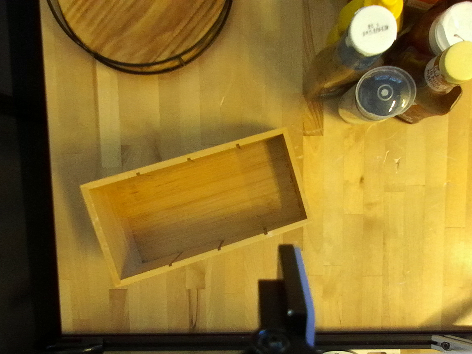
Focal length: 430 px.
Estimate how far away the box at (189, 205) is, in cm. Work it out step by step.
Actual size ~ 26.3 cm
Edges: (97, 237), (294, 170)
Apparent size = sqrt((294 - 97)**2 + (237 - 170)**2) = 208 px
Distance from the camera = focal length * actual size / apparent size = 430 * 26.3 / 208 = 54.4 cm
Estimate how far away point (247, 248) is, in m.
0.617
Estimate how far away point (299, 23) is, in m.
0.577
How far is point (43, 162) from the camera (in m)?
0.864
